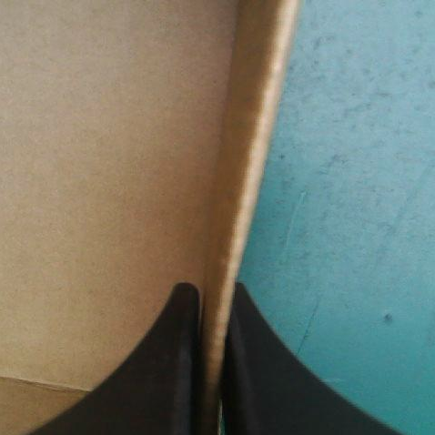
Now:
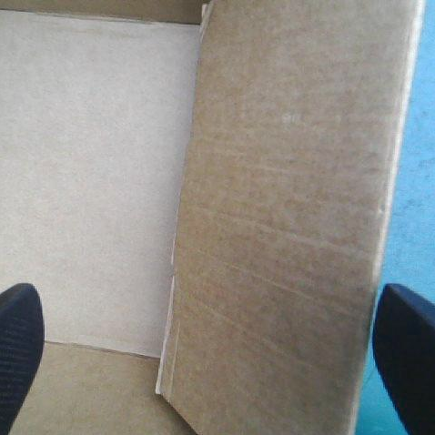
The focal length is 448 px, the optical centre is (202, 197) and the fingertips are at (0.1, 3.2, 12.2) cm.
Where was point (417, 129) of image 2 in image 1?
[341, 71]
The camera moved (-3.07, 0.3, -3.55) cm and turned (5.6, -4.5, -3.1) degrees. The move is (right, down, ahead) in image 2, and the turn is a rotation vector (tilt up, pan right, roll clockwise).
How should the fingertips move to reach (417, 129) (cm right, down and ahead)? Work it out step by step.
Same point in image 1: (341, 71)
Lens distortion: small
Corrected for the turn = (341, 71) rotated by (-5.6, 4.5, 3.1) degrees = (383, 123)
Shift in x = 383 - 417 = -34 px
Pixels from centre = 383 - 202 = 181 px
Depth = (focal length * move right - pixels from centre * move ahead) / shift = (448 * (-3.07) - 181 * (-3.55)) / (-34) = (-1375.36 - (-642.55)) / (-34) = -732.81 / (-34) = 21.6 cm
Right of the camera = (x - centre x) * depth / focal length = (417 - 202) * 21.6 / 448 = 10.4 cm
Down from the camera = (y - centre y) * depth / focal length = (129 - 197) * 21.6 / 448 = -3.3 cm
Offset = (right, down, depth) - fingertips = (10.4, -3.3, 21.6) - (0.1, 3.2, 12.2) = (10.3, -6.5, 9.4) cm
Between the fingers? no
